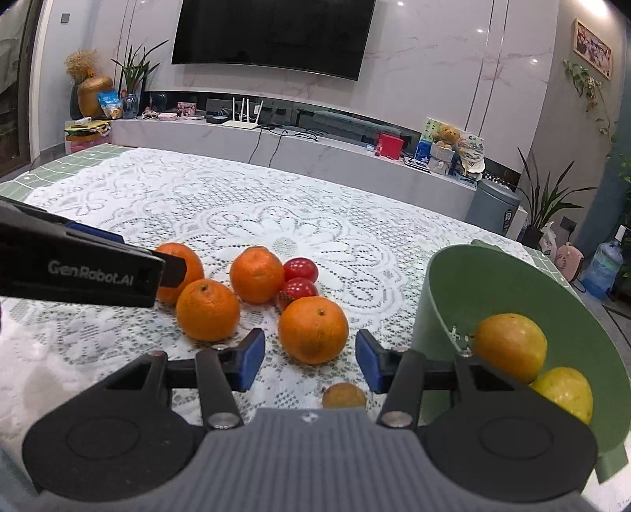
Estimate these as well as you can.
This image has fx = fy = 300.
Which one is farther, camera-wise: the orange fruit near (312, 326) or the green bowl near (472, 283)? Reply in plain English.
I'd go with the green bowl.
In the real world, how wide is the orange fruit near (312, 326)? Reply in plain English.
Around 5 centimetres across.
